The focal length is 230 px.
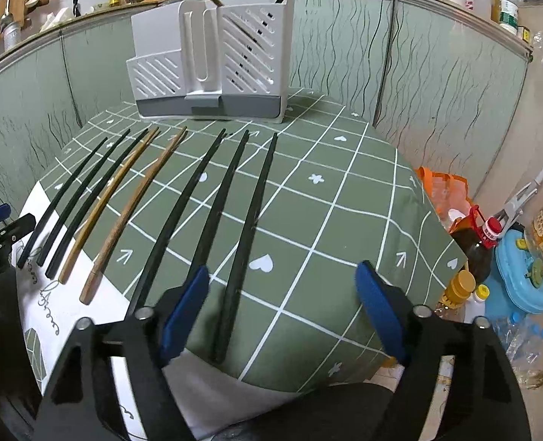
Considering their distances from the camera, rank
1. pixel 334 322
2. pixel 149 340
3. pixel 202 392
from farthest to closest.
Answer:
pixel 334 322 > pixel 202 392 > pixel 149 340

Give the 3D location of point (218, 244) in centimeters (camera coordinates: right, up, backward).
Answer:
(-3.8, -1.7, -16.4)

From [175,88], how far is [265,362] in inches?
13.13

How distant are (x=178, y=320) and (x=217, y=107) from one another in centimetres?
28.7

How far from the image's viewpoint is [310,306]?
0.13 meters

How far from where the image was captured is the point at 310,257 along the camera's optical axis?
157 millimetres

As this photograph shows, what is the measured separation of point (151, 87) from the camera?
27.0 centimetres

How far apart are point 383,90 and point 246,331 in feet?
2.22

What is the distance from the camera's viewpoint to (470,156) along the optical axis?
1.665 ft

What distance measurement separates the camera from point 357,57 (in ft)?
1.66

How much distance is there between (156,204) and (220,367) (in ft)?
0.48

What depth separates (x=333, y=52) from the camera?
1.721 feet

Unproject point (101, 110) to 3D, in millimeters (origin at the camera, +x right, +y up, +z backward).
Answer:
(-654, 405, -637)

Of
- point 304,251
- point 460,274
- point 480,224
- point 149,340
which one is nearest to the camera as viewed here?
point 149,340

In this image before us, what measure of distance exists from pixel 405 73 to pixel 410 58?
0.162 ft

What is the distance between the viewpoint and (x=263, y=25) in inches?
7.67

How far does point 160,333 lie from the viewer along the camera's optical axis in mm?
69

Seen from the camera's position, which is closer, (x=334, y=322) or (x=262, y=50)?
(x=334, y=322)

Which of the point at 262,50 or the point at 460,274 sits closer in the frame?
the point at 262,50

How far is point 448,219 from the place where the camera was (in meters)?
0.49

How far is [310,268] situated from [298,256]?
12mm

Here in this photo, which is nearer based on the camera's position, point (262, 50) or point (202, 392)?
point (202, 392)

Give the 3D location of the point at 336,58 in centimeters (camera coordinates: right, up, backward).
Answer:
(18.5, 46.5, -53.3)
